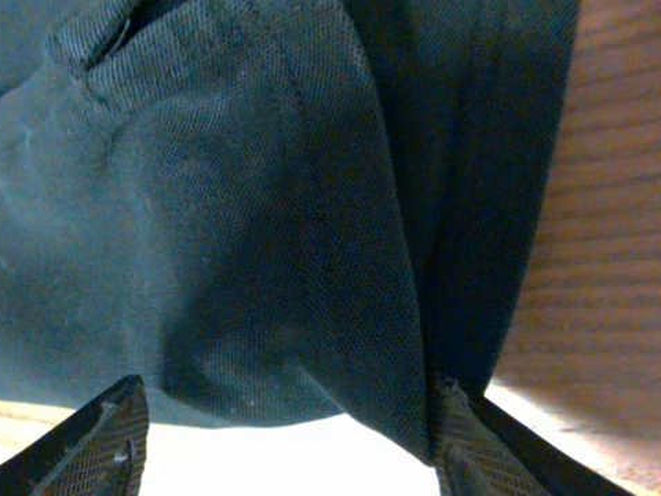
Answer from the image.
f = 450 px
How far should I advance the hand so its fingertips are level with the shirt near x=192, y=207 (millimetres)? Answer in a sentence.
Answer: The forward distance from the fingertips along the approach axis to the shirt near x=192, y=207 is 35mm.
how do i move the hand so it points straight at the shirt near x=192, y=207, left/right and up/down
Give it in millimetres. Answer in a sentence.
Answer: The alignment correction needed for the shirt near x=192, y=207 in the gripper's own frame is 23mm to the left and 33mm up.
